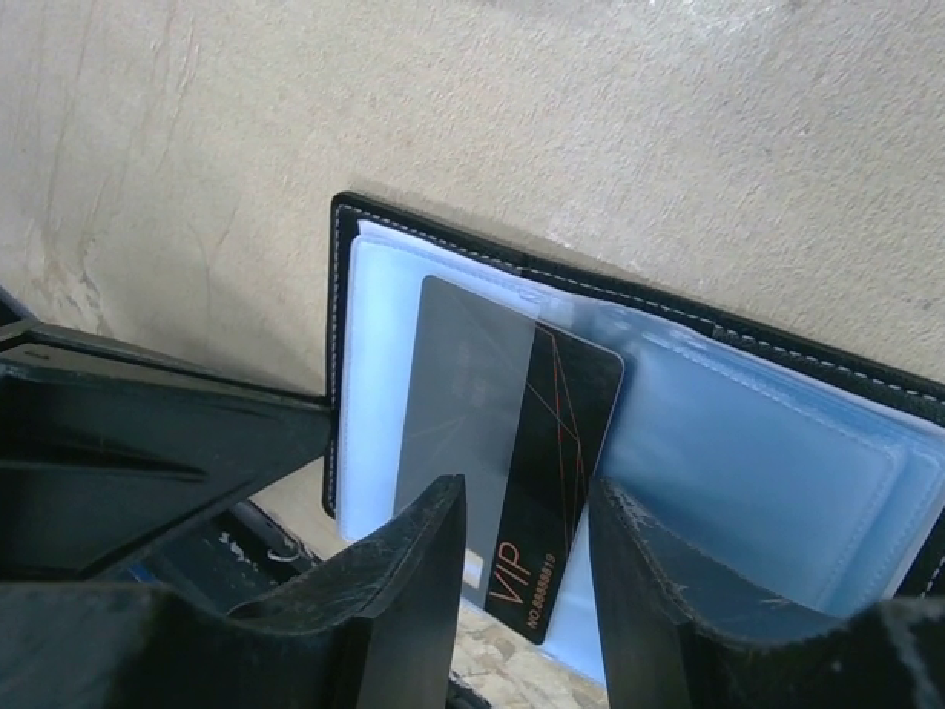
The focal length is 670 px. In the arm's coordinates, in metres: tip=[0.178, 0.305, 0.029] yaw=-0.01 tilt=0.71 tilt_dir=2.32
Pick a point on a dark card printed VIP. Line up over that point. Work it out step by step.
Dark card printed VIP: pixel (513, 390)
Going straight down, the gripper lands at: (548, 475)
Error right in the image ≈ -0.009 m
Error up in the image ≈ 0.020 m
Image right, in the arm's axes = (cos(yaw), sin(yaw)) = (cos(-0.01), sin(-0.01)) = (1.000, -0.010)
Image up, in the arm's axes = (-sin(yaw), cos(yaw)) = (0.010, 1.000)
Move = error right · image right + error up · image up = -0.009 · (1.000, -0.010) + 0.020 · (0.010, 1.000) = (-0.009, 0.020) m
Target = tip + move = (0.178, 0.305) + (-0.009, 0.020) = (0.169, 0.325) m
Length of the move = √((-0.009)² + 0.020²) = 0.022 m
Lined up before the move (within 0.02 m)? 0.022 ≥ 0.02, so no
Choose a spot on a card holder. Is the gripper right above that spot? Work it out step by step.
Card holder: pixel (829, 468)
Going straight down, the gripper lands at: (548, 475)
Error right in the image ≈ 0.060 m
Error up in the image ≈ 0.013 m
Image right, in the arm's axes = (cos(yaw), sin(yaw)) = (cos(-0.01), sin(-0.01)) = (1.000, -0.010)
Image up, in the arm's axes = (-sin(yaw), cos(yaw)) = (0.010, 1.000)
Move = error right · image right + error up · image up = 0.060 · (1.000, -0.010) + 0.013 · (0.010, 1.000) = (0.060, 0.012) m
Target = tip + move = (0.178, 0.305) + (0.060, 0.012) = (0.238, 0.317) m
Length of the move = √(0.060² + 0.012²) = 0.061 m
Lined up (within 0.02 m)? 0.061 ≥ 0.02, so no
